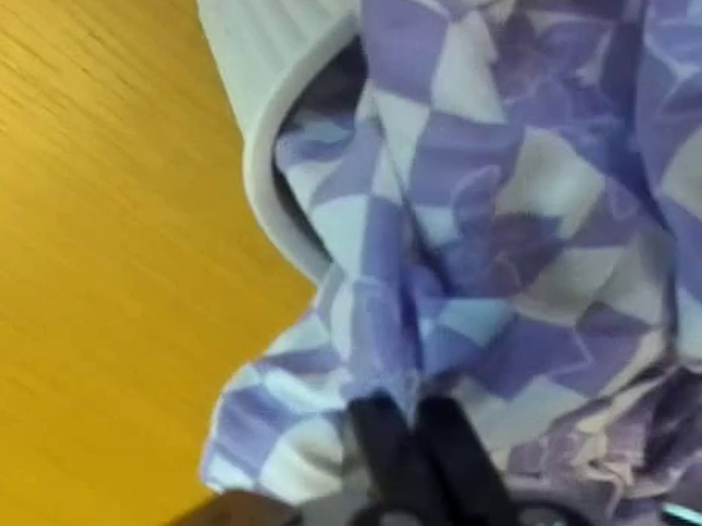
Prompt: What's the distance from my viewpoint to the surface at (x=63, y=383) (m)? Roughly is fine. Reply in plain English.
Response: From the lens, the surface at (x=63, y=383) is about 0.41 metres away.

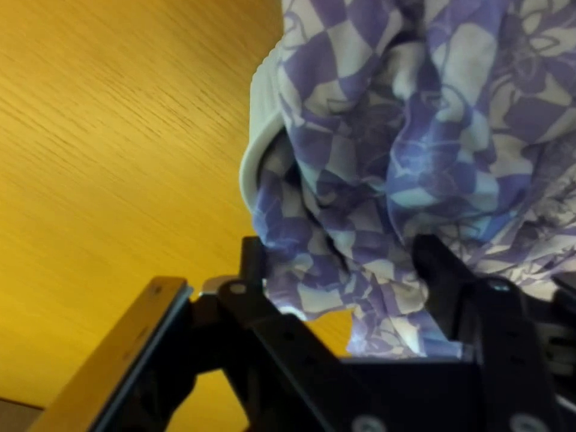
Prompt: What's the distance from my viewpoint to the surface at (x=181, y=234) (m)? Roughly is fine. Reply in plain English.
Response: From the lens, the surface at (x=181, y=234) is about 0.34 metres away.

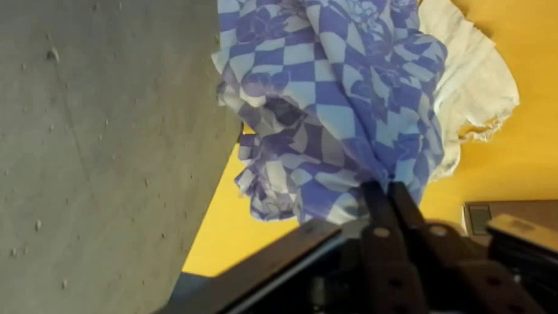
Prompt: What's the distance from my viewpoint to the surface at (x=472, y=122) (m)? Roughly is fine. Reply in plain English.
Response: From the lens, the surface at (x=472, y=122) is about 0.72 metres away.

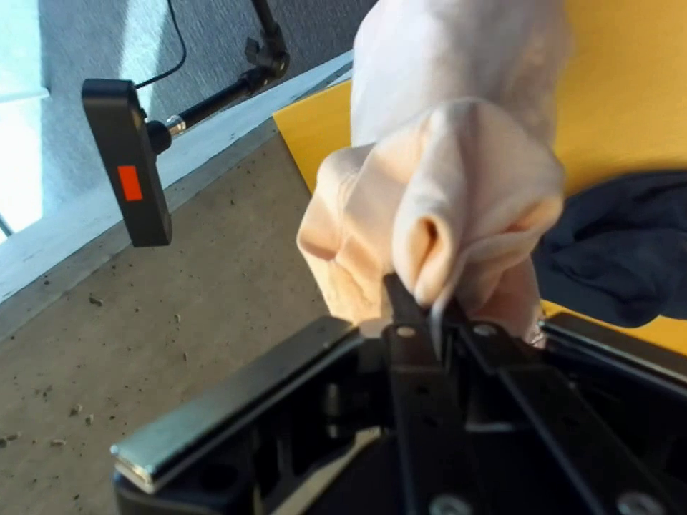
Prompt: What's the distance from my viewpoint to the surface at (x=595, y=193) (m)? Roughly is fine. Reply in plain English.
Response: From the lens, the surface at (x=595, y=193) is about 0.61 metres away.

